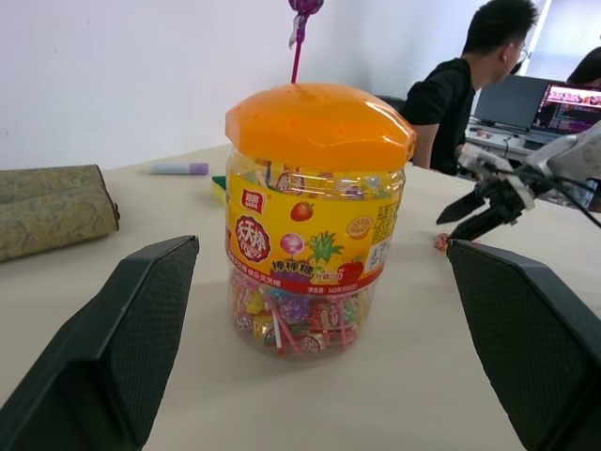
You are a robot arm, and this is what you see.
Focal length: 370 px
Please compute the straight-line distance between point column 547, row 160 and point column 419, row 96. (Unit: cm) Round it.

64

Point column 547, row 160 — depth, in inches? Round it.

17

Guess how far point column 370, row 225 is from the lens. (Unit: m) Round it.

0.22

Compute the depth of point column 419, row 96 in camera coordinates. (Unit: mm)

1000

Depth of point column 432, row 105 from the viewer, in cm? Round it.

98

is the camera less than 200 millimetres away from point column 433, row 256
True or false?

False.

